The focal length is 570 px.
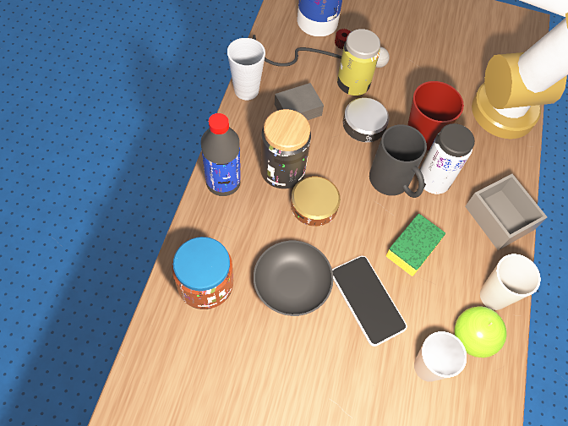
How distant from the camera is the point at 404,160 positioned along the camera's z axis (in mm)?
1042

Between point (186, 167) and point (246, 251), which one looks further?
point (186, 167)

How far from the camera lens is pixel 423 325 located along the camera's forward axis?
3.025ft

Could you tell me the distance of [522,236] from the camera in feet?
3.291

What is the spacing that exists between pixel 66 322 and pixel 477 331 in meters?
1.188

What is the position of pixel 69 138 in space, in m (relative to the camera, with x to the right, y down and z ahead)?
(-0.691, -0.242, 1.896)

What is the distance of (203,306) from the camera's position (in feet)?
2.943

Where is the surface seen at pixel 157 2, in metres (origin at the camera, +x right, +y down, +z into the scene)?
(-0.475, -0.796, 2.192)

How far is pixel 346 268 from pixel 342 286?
0.107 ft

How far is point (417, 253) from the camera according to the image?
3.095 ft

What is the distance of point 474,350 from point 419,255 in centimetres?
17.5

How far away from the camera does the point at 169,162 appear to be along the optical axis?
1.874 meters

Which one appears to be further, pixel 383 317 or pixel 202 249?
pixel 383 317

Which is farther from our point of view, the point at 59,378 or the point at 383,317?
the point at 59,378

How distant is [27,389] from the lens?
5.044ft

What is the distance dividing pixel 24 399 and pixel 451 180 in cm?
122.7

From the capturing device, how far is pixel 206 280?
0.838 m
